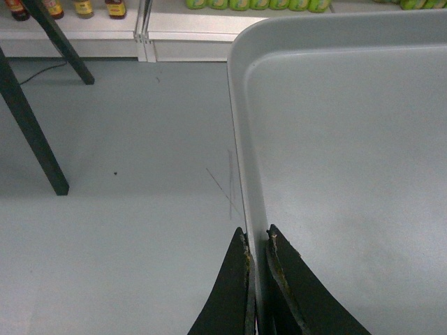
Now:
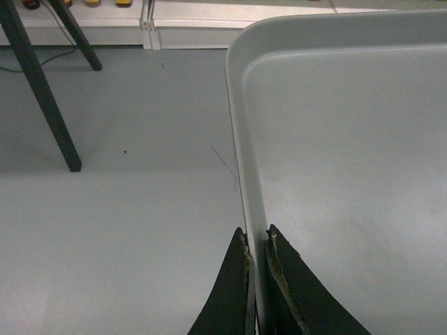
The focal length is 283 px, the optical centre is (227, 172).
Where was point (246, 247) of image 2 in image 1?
on the gripper
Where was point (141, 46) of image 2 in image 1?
[136, 58]
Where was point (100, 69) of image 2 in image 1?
[92, 83]
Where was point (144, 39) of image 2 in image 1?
[139, 51]
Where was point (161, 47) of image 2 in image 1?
[157, 60]
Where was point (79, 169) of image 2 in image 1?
[66, 193]
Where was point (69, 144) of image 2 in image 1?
[54, 168]
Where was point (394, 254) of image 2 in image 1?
moved
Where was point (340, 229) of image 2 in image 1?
moved
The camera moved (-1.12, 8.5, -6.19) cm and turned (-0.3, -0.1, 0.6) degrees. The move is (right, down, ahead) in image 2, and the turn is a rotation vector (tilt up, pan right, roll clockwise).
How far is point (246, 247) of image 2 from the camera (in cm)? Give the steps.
Match in image 1: it moves with the camera, so can't triangulate
Depth by eye ≈ 8.3 cm
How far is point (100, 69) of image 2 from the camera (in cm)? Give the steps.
Match in image 1: (92, 83)
Lens distortion: small
With the camera's turn undone = (92, 83) rotated by (0.3, 0.1, -0.6) degrees = (91, 83)
Disparity in y = 83 - 69 = 14 px
Pixels from centre = 83 - 172 = -89 px
Depth = (focal length × move down - pixels from centre × move ahead) / disparity = (283 × 8.5 - (-89) × (-6.19)) / 14 = (2405.5 - 550.91) / 14 = 1854.59 / 14 = 132.5 cm
